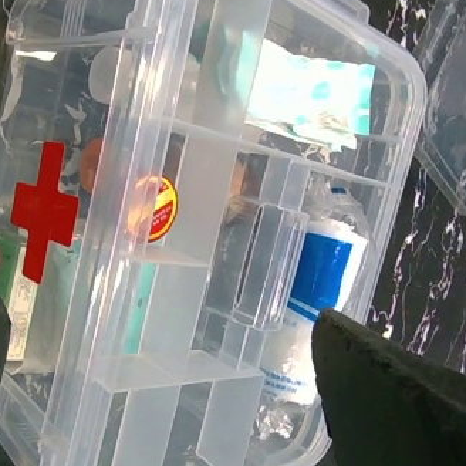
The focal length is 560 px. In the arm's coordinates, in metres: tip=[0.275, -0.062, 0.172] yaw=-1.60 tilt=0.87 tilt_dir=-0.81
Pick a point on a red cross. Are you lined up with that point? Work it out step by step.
Red cross: at (46, 210)
Spot straight below the gripper: (76, 273)
Error right in the picture ≈ 0.015 m (as if seen from straight overhead; perspective puts the point's pixel left of the landing spot)
Error up in the picture ≈ 0.008 m
Picture right, in the arm's axes = (cos(yaw), sin(yaw)) = (cos(-1.60), sin(-1.60)) = (-0.029, -1.000)
Picture up, in the arm's axes = (-sin(yaw), cos(yaw)) = (1.000, -0.029)
Move = error right × picture right + error up × picture up = 0.015 × (-0.029, -1.000) + 0.008 × (1.000, -0.029) = (0.008, -0.015) m
Target = tip + move = (0.275, -0.062) + (0.008, -0.015) = (0.283, -0.077) m
Length of the move = √(0.008² + (-0.015)²) = 0.017 m
Lined up (within 0.02 m)? 0.017 < 0.02, so yes
